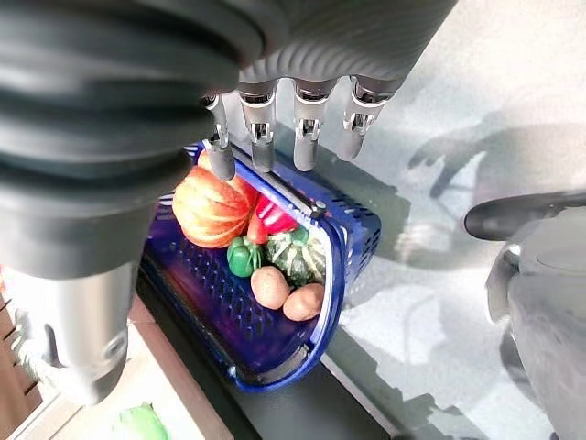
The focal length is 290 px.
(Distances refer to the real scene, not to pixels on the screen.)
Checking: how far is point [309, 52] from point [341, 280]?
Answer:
30.4 centimeters
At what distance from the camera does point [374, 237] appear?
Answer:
53.3 centimeters
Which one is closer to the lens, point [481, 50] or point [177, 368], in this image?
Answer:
point [177, 368]
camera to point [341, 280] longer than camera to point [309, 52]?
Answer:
yes
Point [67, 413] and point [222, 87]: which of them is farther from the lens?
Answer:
point [67, 413]
